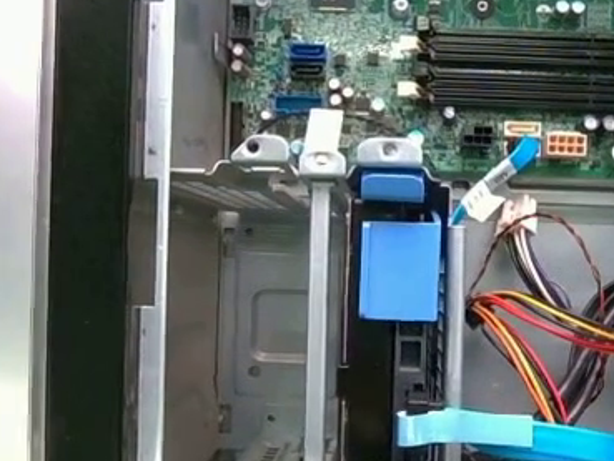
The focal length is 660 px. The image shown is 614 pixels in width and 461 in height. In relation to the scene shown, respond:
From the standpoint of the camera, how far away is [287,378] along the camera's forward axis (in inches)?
12.93

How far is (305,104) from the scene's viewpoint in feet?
1.037

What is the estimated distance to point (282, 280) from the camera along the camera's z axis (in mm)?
332

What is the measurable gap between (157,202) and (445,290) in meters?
0.080

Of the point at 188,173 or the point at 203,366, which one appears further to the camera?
the point at 203,366

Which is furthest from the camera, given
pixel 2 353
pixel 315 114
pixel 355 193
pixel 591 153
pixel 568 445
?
pixel 2 353

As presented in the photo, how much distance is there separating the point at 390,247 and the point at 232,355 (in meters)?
0.179

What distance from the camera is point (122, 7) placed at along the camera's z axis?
0.167 m

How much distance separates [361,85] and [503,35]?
0.071 meters

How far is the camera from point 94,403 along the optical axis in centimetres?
16.4

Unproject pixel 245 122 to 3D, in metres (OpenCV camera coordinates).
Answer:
(-0.028, -0.051, 0.322)

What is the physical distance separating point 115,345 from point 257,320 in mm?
170

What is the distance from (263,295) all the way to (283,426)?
66 mm

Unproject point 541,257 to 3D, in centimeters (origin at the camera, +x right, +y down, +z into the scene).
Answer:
(11.5, 1.3, 31.2)

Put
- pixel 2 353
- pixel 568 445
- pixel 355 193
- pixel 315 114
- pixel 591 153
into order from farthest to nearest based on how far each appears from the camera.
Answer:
1. pixel 2 353
2. pixel 591 153
3. pixel 315 114
4. pixel 355 193
5. pixel 568 445

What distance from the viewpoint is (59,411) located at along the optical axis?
0.539 feet

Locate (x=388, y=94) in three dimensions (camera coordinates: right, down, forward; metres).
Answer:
(0.039, -0.065, 0.314)

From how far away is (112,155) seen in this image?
16.6 centimetres

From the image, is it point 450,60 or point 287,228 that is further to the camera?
point 287,228

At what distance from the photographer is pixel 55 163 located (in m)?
0.167

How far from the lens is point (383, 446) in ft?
0.572

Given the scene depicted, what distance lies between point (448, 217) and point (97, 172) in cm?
9.2

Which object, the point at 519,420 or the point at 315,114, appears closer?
the point at 519,420
